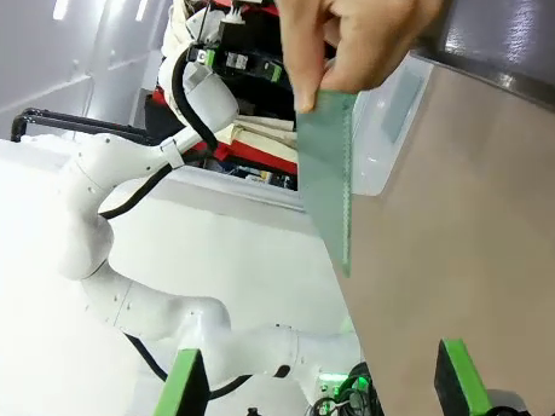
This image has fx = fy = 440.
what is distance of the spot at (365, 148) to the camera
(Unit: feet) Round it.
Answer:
2
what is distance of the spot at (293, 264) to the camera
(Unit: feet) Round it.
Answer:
7
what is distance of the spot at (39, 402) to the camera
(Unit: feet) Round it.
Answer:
8
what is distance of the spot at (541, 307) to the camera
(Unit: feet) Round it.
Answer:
1
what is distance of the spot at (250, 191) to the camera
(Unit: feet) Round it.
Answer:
7
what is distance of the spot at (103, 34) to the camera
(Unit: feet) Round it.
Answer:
13
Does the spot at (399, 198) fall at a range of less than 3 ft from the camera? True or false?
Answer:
True
